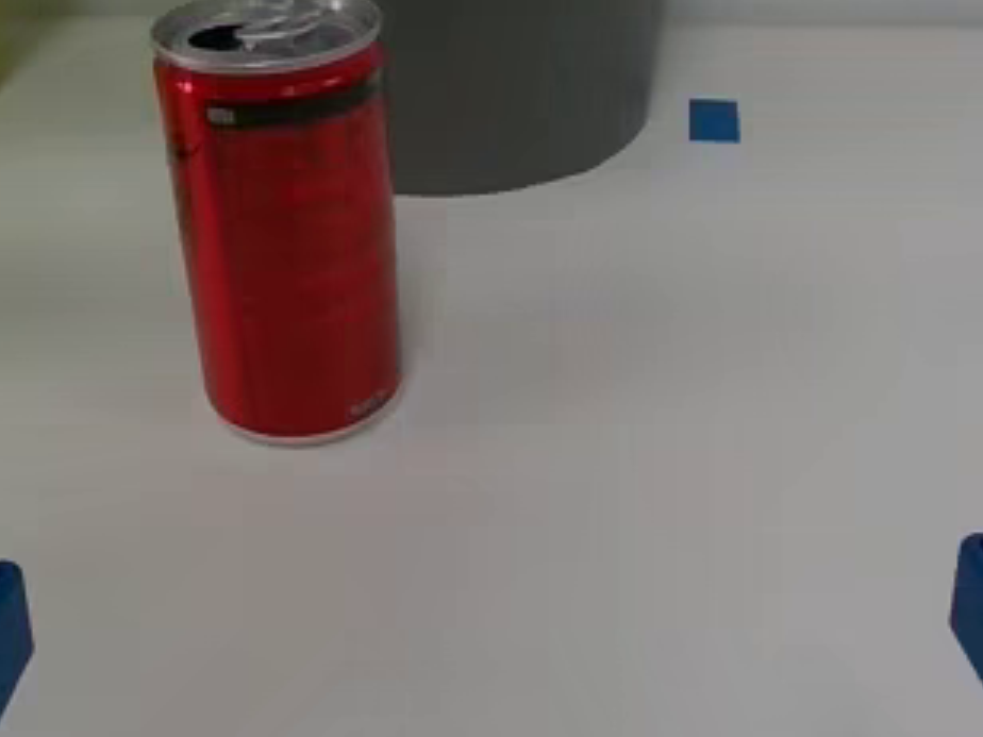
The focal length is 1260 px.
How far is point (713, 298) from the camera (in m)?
0.373
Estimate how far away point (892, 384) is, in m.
0.335
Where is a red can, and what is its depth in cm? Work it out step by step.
Position in the image: (276, 132)
Opposite edges: (178, 222), (391, 205)
Size in the image = sqrt((391 - 178)^2 + (222 - 205)^2) = 214 px
True size ≈ 5.1 cm
Depth = focal length * true size / size in the image = 1260 * 5.1 / 214 = 30.0 cm
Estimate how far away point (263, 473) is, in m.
0.309
